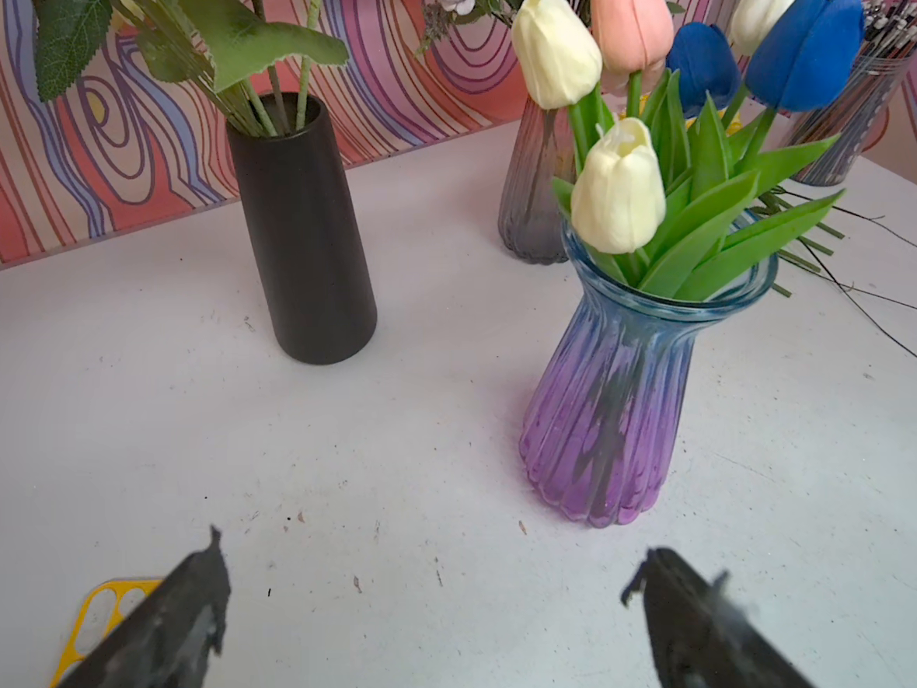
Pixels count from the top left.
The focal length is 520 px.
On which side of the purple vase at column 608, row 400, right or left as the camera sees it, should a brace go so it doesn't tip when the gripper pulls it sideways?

left

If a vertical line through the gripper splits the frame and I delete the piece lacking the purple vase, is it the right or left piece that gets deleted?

left

